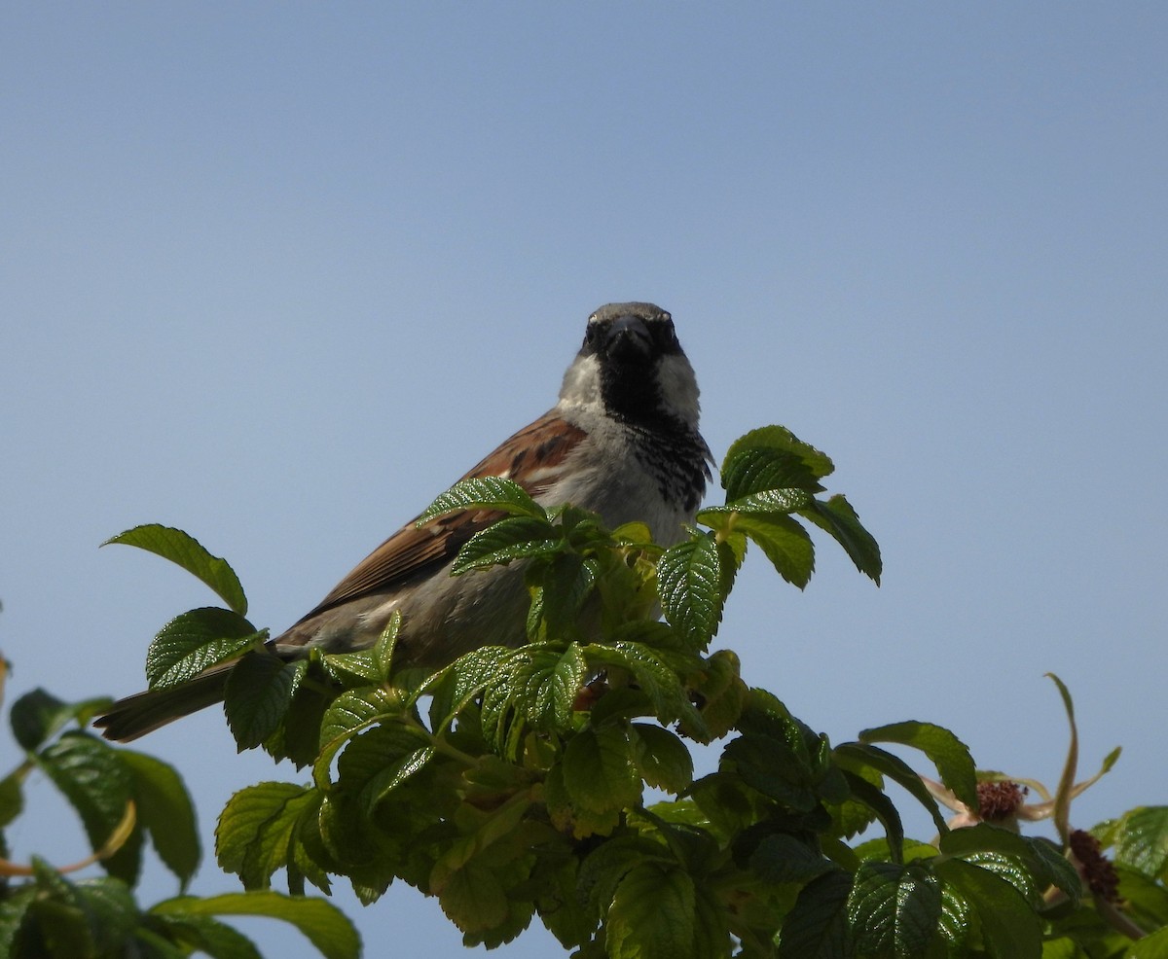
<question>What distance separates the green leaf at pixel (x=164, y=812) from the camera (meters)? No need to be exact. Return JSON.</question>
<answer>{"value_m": 0.35}</answer>
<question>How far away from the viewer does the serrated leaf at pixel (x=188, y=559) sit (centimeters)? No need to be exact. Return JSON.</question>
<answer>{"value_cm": 45}</answer>
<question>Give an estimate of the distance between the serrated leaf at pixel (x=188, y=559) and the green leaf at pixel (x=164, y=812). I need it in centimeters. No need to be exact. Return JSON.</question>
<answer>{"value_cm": 10}</answer>
